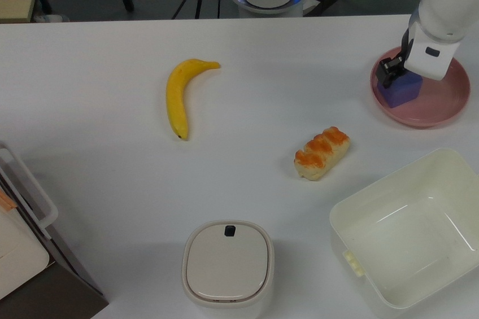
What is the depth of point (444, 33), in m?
0.743
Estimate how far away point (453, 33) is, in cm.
74.2
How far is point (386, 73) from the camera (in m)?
0.873
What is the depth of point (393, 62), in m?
0.873
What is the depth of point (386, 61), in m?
0.871
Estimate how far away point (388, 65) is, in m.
0.871
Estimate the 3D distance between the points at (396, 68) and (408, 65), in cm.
14.0
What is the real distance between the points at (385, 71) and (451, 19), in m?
0.182
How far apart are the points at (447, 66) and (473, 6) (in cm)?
11.4
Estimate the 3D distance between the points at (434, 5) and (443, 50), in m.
0.079
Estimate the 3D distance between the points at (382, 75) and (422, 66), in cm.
13.7
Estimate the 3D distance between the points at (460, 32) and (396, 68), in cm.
17.9
